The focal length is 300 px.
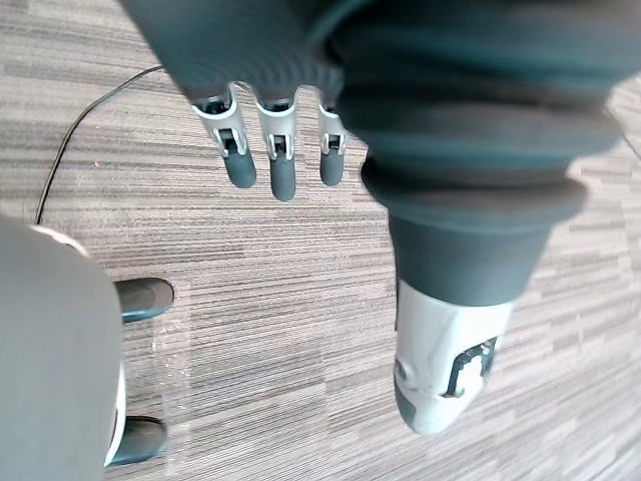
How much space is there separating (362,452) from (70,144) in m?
0.850

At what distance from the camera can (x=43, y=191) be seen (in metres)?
0.508

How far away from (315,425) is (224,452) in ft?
0.617

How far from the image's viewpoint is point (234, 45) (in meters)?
0.072

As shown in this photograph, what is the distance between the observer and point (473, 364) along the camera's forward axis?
87 mm

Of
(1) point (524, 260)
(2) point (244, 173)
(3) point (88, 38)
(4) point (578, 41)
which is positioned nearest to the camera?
(4) point (578, 41)

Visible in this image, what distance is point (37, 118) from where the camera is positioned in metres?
0.517

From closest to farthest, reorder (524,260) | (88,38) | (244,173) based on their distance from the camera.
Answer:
(524,260), (244,173), (88,38)

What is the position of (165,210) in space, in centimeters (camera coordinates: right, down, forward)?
(-30.9, -7.1, 58.0)

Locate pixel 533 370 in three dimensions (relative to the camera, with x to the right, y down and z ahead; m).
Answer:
(0.636, 0.377, 0.932)

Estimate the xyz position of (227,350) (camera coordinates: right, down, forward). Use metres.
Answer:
(-0.198, 0.203, 0.602)

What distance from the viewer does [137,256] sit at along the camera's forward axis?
556 millimetres

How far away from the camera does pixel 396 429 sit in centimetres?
73.3

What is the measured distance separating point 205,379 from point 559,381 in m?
1.075

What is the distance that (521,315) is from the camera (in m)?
0.934

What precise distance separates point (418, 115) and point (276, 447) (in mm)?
718

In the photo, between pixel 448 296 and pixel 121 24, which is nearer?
pixel 448 296

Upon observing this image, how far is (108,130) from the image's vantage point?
1.826 ft

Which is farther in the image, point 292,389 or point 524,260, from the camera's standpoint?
point 292,389

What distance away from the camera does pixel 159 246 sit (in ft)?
1.874

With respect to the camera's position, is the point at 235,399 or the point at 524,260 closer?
the point at 524,260

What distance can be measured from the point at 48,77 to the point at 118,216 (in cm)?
26.9

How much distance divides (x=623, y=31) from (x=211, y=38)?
8.0 centimetres
